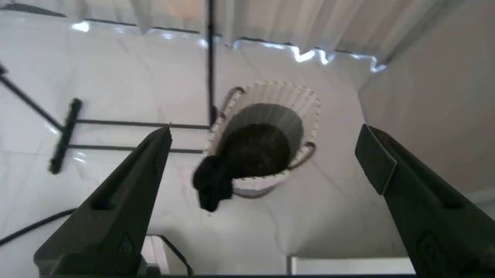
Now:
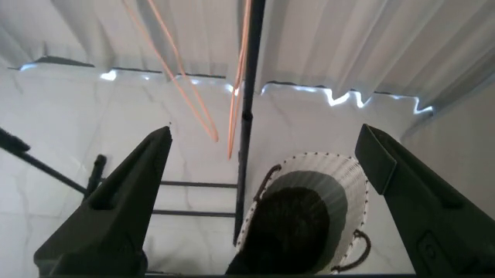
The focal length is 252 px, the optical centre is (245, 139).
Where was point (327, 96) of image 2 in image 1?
[294, 53]
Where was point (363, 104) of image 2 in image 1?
[327, 62]
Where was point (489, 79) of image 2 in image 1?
[426, 30]
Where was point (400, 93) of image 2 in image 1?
[359, 52]
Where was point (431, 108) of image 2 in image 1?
[386, 66]
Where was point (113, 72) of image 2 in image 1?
[86, 23]
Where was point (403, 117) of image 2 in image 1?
[361, 74]
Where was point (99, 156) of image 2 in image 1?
[74, 99]
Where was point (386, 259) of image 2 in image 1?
[338, 186]
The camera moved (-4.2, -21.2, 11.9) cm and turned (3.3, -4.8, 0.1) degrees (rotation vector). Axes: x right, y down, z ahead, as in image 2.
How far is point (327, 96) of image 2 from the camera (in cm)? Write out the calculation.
Same point in image 1: (294, 53)
Lens distortion: small
Corrected for the turn = (294, 53) rotated by (-3.3, 4.8, -0.1) degrees = (315, 67)
Parallax in y = 67 − 96 = -29 px
Pixels from centre = 67 − 139 = -72 px
Depth = (focal length × move down − pixels from centre × move ahead) ÷ parallax = (252 × (-21.2) − (-72) × 11.9) ÷ (-29) = (-5342.4 − (-856.8)) ÷ (-29) = -4485.6 ÷ (-29) = 154.7 cm
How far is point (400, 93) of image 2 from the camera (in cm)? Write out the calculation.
Same point in image 1: (359, 52)
Lens distortion: small
Corrected for the turn = (359, 52) rotated by (-3.3, 4.8, -0.1) degrees = (383, 64)
Parallax in y = 64 − 93 = -29 px
Pixels from centre = 64 − 139 = -75 px
Depth = (focal length × move down − pixels from centre × move ahead) ÷ parallax = (252 × (-21.2) − (-75) × 11.9) ÷ (-29) = (-5342.4 − (-892.5)) ÷ (-29) = -4449.9 ÷ (-29) = 153.4 cm
